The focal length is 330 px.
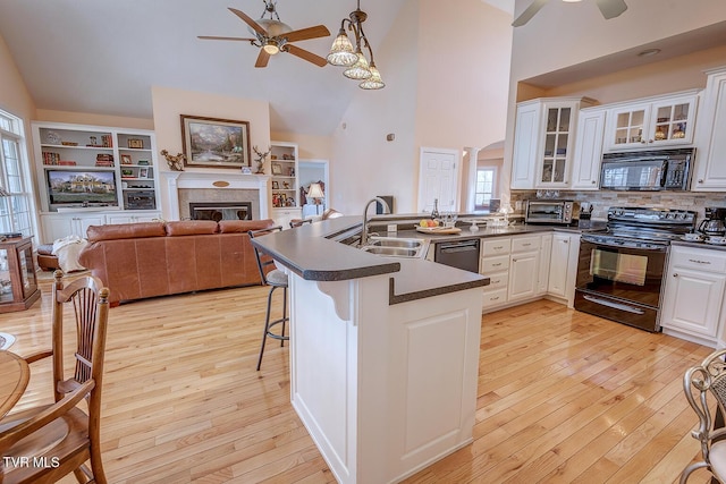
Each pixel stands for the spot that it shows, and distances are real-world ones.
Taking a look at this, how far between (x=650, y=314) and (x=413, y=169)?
4.07m

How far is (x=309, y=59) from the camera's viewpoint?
443 cm

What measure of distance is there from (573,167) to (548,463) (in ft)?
11.1

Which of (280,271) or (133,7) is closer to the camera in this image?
(280,271)

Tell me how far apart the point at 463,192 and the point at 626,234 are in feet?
14.1

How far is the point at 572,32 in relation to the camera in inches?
138

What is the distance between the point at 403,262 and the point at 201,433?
1.47 meters

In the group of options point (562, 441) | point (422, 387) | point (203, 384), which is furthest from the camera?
point (203, 384)

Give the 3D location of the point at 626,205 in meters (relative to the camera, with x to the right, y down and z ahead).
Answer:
(2.97, -0.41, 3.70)

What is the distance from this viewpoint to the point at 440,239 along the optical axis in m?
3.05

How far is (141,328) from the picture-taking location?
10.3 feet

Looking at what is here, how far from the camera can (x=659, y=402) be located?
209 centimetres

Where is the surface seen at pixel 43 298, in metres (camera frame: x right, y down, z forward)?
(-3.82, 0.68, 3.94)

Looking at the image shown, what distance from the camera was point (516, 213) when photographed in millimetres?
4477

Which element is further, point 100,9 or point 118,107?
point 118,107

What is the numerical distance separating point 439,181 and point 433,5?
9.97 ft

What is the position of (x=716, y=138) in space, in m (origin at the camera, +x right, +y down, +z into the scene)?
(3.05, -0.89, 2.84)

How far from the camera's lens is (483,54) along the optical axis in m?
6.55

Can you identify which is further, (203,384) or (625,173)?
(625,173)

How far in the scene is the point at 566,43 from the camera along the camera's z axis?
3.57 m

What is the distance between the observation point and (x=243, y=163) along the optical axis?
7145 mm

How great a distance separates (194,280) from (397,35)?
18.2ft

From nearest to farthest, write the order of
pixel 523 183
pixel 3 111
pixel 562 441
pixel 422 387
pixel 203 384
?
pixel 422 387
pixel 562 441
pixel 203 384
pixel 523 183
pixel 3 111
